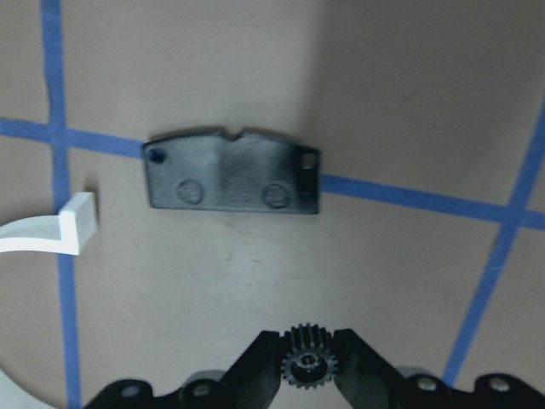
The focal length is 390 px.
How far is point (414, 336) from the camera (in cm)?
24.3
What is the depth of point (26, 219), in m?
0.220
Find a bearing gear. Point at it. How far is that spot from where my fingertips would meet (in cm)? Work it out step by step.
Where the fingertips would meet: at (305, 347), depth ≈ 16.0 cm
Bearing gear: at (309, 364), depth ≈ 13.5 cm
Ahead = object depth − fingertip depth = 13.5 − 16.0 = -2.5 cm
Right of the fingertips ≈ -0.1 cm
Down from the fingertips ≈ -0.4 cm
Distance = √(ahead² + right² + down²) = √((-2.5)² + (-0.1)² + (-0.4)²) = 2.5 cm
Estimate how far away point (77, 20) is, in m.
0.183
